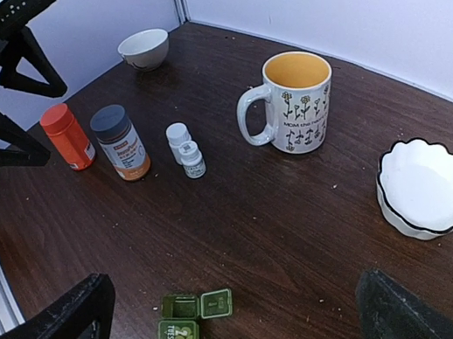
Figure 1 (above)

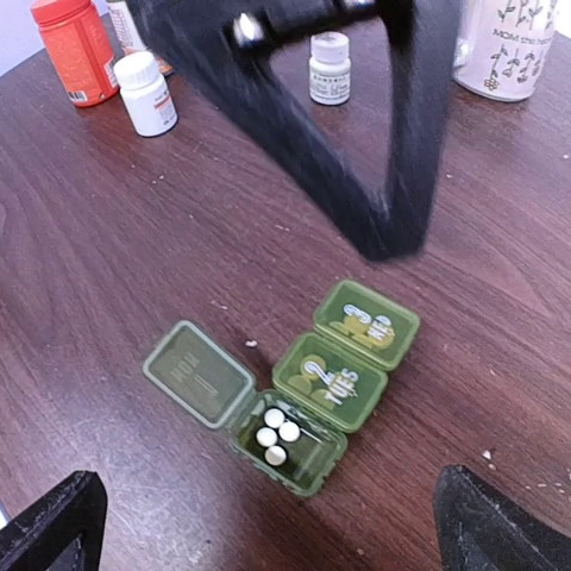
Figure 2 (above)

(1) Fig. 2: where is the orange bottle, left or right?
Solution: left
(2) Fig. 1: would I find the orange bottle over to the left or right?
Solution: left
